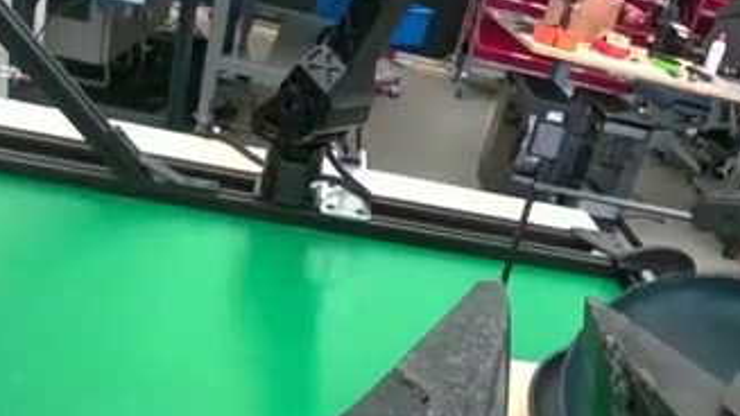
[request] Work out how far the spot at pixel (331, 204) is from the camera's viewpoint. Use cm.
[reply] 73 cm
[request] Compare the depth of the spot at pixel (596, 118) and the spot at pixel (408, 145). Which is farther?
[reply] the spot at pixel (408, 145)
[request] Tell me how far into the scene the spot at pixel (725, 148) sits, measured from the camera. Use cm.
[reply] 394 cm
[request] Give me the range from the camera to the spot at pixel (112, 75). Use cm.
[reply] 292 cm
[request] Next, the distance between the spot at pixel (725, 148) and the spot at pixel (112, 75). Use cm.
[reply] 317 cm
